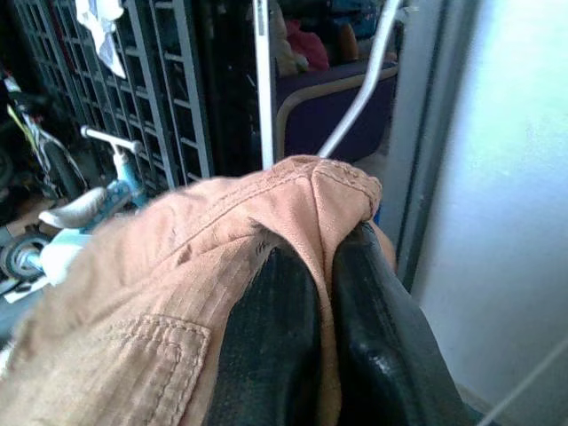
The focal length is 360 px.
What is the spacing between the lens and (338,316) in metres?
0.063

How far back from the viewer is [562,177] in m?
0.513

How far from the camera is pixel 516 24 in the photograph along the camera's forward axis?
486 mm

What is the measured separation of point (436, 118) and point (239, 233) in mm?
541

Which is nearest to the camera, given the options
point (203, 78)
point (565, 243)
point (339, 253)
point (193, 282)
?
point (339, 253)

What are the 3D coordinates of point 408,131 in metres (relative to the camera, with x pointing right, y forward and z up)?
(0.201, 0.574, 0.122)

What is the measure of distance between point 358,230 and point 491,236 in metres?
0.645

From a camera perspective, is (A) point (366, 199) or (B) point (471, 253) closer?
(A) point (366, 199)

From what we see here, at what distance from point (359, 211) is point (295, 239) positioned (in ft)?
0.061

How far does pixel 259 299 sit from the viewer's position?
62 mm

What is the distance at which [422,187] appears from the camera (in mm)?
622

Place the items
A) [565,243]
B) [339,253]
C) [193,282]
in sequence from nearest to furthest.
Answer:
1. [339,253]
2. [193,282]
3. [565,243]

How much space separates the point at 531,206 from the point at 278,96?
90.4cm

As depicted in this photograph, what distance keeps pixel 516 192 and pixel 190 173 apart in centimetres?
99.6

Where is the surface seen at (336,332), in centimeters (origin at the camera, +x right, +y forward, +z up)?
(1.0, 6.4, -2.2)

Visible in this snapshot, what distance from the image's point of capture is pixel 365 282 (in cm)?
6.4

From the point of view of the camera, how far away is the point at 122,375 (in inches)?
3.00

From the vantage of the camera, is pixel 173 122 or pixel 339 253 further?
pixel 173 122

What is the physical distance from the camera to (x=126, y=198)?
1294mm

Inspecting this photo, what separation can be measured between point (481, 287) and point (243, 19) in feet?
2.974

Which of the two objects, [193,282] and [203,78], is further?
[203,78]

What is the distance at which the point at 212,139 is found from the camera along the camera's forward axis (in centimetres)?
114.7

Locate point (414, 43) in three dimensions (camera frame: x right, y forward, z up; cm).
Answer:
(19.0, 51.7, 23.8)
